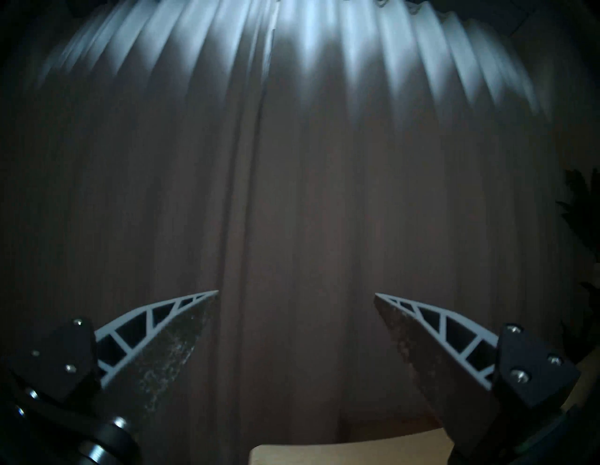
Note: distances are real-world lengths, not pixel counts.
Operator: What's the as-the-crow-flies distance from the spot at x=298, y=427 to the spot at x=189, y=142? Use a full sentence.
Robot: The spot at x=298, y=427 and the spot at x=189, y=142 are 1.221 meters apart.
Operator: Depth of the spot at x=210, y=138 from the viewer? Use a full sentence.
Robot: The range from the camera to the spot at x=210, y=138 is 0.937 meters.
Operator: Estimate the camera's range to the spot at x=189, y=142. Use a full sentence.
Robot: The picture puts the spot at x=189, y=142 at a depth of 0.918 meters.
Operator: Estimate the distance between the camera and the spot at x=264, y=245. Use a full sentence.
Robot: The range from the camera to the spot at x=264, y=245 is 0.864 meters.
Operator: Could you tell me how far apart the spot at x=478, y=275 and the spot at x=210, y=138 really are? Use a full sentence.
Robot: The straight-line distance between the spot at x=478, y=275 and the spot at x=210, y=138 is 1.296 meters.
Operator: how far between the spot at x=407, y=20 and the spot at x=502, y=108
Reply in plain English.
Robot: Straight-line distance, the spot at x=407, y=20 to the spot at x=502, y=108: 0.755 meters.
Operator: Which of these two is further from the camera: the spot at x=407, y=20, the spot at x=478, y=275? Use a full sentence.
Robot: As for the spot at x=407, y=20 and the spot at x=478, y=275, the farther away is the spot at x=407, y=20.
Operator: Depth to the spot at x=502, y=108, please. Use a full sentence.
Robot: In this image, the depth of the spot at x=502, y=108 is roughly 1.055 meters.
